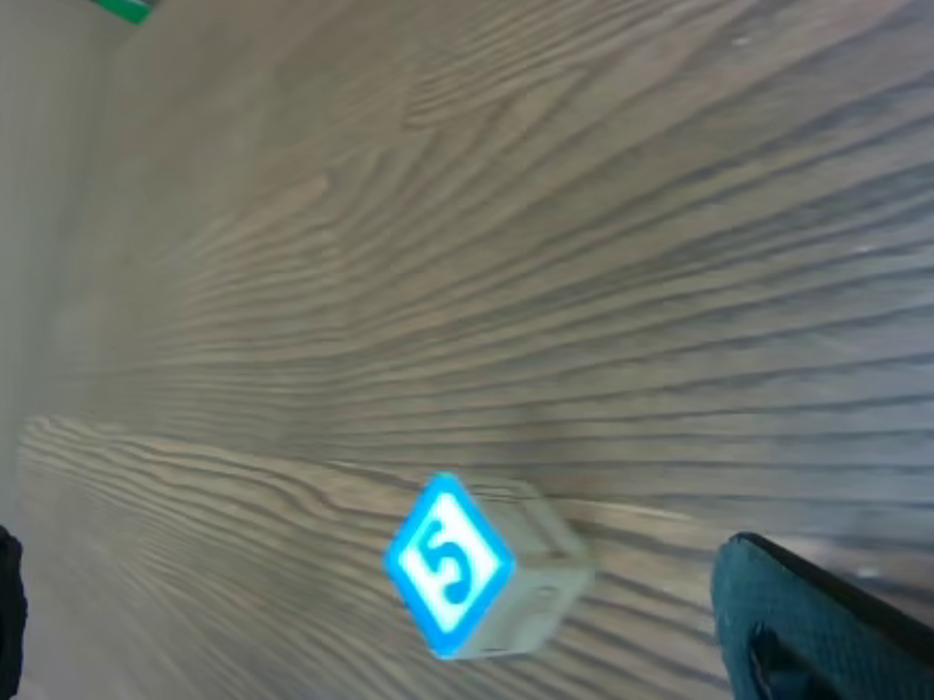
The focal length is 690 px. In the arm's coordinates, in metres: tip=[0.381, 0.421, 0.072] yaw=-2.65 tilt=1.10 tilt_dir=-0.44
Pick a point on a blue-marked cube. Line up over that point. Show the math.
Blue-marked cube: pixel (487, 558)
Spot straight below the gripper: (677, 571)
Error right in the picture ≈ -0.027 m
Error up in the picture ≈ 0.003 m
Picture right, in the arm's axes = (cos(yaw), sin(yaw)) = (cos(-2.65), sin(-2.65)) = (-0.882, -0.472)
Picture up, in the arm's axes = (-sin(yaw), cos(yaw)) = (0.472, -0.882)
Move = error right * picture right + error up * picture up = -0.027 * (-0.882, -0.472) + 0.003 * (0.472, -0.882) = (0.025, 0.010) m
New position = tip + move = (0.381, 0.421) + (0.025, 0.010) = (0.406, 0.431) m
Length of the move = sqrt(0.025^2 + 0.010^2) = 0.027 m
Lined up already (within 0.02 m)? 0.027 >= 0.02, so no
